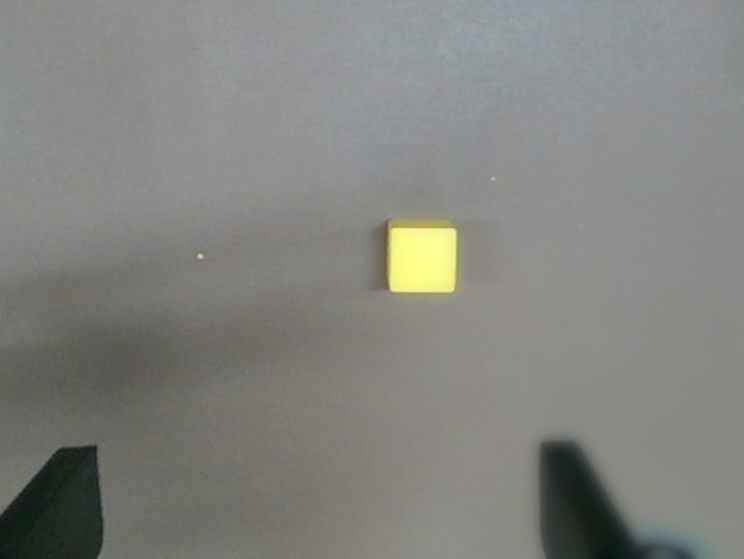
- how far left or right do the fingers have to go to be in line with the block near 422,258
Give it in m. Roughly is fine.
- 0.05 meters to the right
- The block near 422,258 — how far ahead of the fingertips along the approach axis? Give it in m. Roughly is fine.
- 0.41 meters
